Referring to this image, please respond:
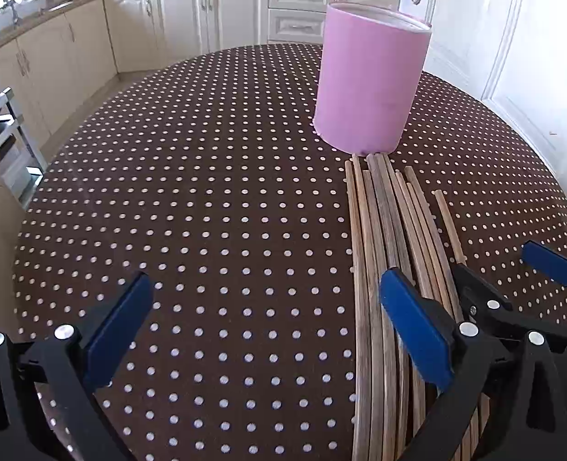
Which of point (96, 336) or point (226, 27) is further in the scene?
point (226, 27)

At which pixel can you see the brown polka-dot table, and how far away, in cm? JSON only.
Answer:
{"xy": [197, 208], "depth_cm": 17.9}

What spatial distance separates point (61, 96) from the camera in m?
1.162

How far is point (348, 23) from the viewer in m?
0.147

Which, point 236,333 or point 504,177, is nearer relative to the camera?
point 236,333

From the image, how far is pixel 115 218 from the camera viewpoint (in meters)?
0.169

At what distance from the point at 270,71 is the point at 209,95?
9.0 cm

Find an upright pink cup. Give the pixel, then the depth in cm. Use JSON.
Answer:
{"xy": [370, 80], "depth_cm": 17.1}

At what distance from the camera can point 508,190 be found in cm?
21.0

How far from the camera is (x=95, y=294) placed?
0.450ft

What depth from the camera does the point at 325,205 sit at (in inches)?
7.39

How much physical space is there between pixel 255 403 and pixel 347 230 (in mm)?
115

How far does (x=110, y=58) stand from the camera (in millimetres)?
1516

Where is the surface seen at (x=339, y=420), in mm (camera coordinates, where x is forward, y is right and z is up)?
(111, 28, -92)

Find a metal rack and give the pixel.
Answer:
(17,123)

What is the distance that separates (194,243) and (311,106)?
18.4cm

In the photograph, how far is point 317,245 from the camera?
16.9 centimetres

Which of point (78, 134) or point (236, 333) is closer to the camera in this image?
point (236, 333)

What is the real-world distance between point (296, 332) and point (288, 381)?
0.027 meters

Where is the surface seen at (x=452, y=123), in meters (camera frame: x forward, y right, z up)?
(0.270, 0.200, 0.117)
